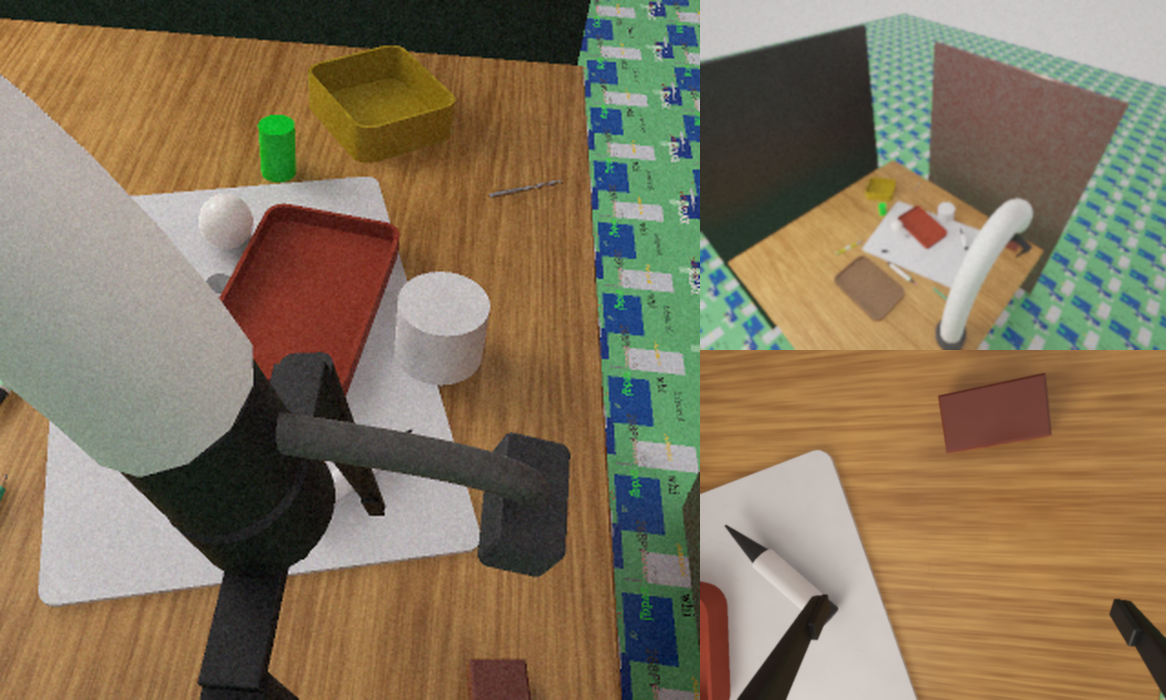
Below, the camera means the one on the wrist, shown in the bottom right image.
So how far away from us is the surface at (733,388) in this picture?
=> 0.224 metres
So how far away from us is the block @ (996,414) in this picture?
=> 0.172 metres
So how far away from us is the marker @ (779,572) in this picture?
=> 0.225 metres
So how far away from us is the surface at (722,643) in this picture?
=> 0.259 metres
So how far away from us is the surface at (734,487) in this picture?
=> 0.236 metres
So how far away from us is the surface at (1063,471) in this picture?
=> 0.190 metres
